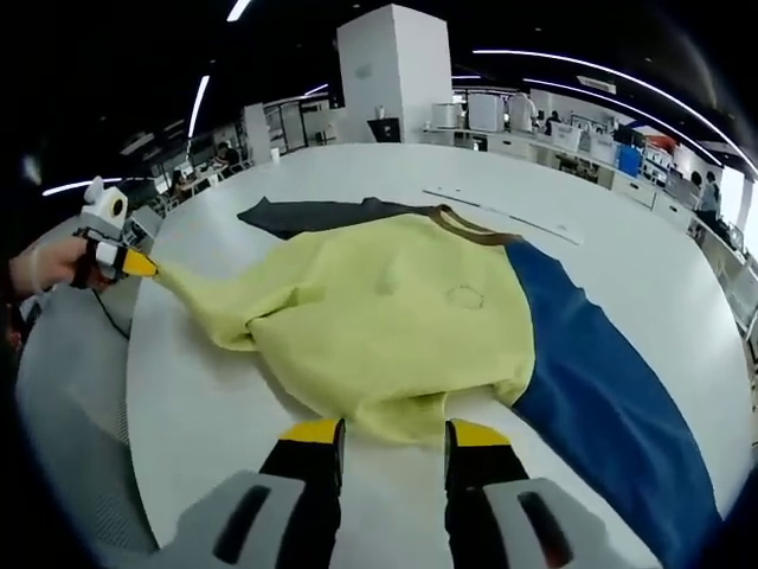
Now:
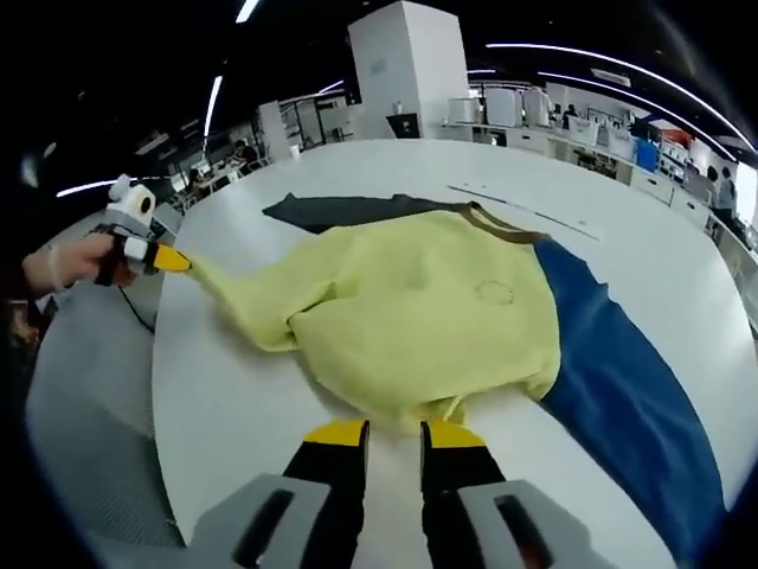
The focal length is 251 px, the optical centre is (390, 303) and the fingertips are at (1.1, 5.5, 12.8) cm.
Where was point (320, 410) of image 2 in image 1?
[284, 414]
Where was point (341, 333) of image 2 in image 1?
[307, 340]
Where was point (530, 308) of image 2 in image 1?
[502, 312]
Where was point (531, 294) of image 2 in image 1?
[503, 297]
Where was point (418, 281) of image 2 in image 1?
[387, 286]
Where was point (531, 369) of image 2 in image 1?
[503, 374]
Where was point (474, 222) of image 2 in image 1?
[444, 225]
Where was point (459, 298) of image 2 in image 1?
[429, 302]
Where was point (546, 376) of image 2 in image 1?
[519, 381]
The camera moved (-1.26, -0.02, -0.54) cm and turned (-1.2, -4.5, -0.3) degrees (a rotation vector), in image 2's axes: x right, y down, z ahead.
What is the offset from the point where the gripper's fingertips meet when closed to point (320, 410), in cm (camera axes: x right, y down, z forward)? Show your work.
Match in image 1: (284, 414)
Lens distortion: too large to triangulate
Depth ~ 15.6 cm
Right of the camera ~ -4.8 cm
Down from the camera ~ 7.4 cm
From the fingertips = (right, down, depth) - fingertips = (-4.8, 7.4, 15.6) - (1.1, 5.5, 12.8) = (-5.9, 1.9, 2.8) cm
Between the fingers? no
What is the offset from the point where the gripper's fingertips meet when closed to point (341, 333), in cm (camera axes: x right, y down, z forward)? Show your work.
Match in image 1: (307, 340)
Lens distortion: too large to triangulate
Depth ~ 16.4 cm
Right of the camera = (x - centre x) * depth / focal length = (341 - 390) * 16.4 / 251 = -3.2 cm
Down from the camera = (y - centre y) * depth / focal length = (333 - 303) * 16.4 / 251 = 2.0 cm
From the fingertips = (right, down, depth) - fingertips = (-3.2, 2.0, 16.4) - (1.1, 5.5, 12.8) = (-4.3, -3.5, 3.6) cm
Between the fingers? no
